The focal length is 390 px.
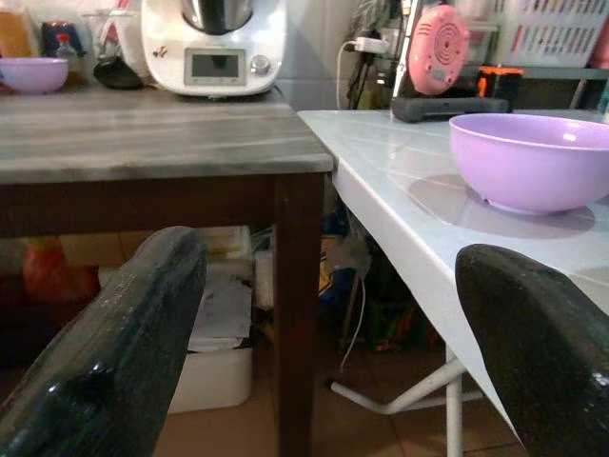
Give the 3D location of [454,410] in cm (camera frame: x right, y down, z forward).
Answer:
(24.0, 30.1, 63.4)

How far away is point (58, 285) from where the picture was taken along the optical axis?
967mm

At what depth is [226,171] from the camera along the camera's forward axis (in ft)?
1.41

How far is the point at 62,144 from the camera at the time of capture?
0.46 metres

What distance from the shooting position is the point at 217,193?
45.3 cm

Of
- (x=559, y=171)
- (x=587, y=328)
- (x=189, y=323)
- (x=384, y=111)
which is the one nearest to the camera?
(x=587, y=328)

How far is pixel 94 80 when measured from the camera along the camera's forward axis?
2.974ft

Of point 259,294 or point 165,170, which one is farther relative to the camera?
point 259,294

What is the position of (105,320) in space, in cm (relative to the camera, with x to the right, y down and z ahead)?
(-3.2, 1.5, 6.2)

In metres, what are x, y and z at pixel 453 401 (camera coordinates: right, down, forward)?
(0.238, 0.285, 0.633)

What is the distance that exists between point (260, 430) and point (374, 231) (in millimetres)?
726

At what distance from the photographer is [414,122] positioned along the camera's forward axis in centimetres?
64.9

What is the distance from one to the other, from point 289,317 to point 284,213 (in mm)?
175

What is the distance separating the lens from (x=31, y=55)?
2.847 feet

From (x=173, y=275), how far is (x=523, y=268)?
7.1cm

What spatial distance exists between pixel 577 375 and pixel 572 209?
320mm

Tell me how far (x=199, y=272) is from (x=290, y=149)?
395 mm

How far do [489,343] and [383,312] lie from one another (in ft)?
2.99

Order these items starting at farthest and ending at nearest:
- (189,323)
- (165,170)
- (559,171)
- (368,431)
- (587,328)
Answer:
(368,431), (165,170), (559,171), (189,323), (587,328)

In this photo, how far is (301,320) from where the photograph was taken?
581 millimetres

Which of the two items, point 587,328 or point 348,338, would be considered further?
point 348,338

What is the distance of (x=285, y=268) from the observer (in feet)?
1.74

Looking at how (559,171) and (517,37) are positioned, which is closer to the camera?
(559,171)
